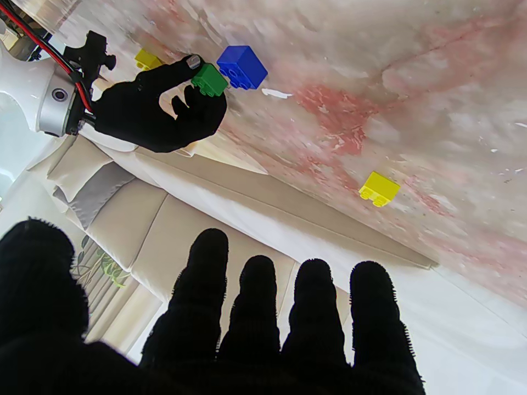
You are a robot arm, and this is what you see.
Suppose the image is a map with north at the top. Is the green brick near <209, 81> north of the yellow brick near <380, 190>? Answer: yes
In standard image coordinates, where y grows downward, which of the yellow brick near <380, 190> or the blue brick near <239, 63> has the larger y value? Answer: the yellow brick
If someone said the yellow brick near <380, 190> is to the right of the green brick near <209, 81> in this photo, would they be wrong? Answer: no
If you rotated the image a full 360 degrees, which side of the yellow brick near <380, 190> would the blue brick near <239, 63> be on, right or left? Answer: left
